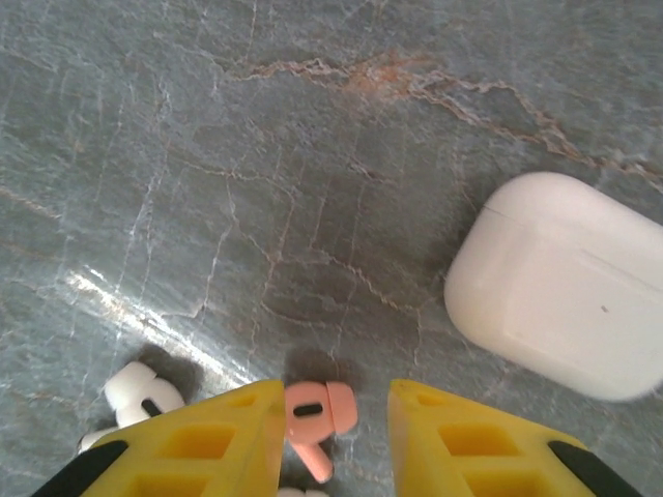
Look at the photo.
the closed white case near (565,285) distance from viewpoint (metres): 0.09
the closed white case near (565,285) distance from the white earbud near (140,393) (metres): 0.10
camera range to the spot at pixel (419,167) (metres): 0.10
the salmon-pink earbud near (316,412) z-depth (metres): 0.11
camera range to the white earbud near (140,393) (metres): 0.10
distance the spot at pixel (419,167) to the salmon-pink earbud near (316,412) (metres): 0.07
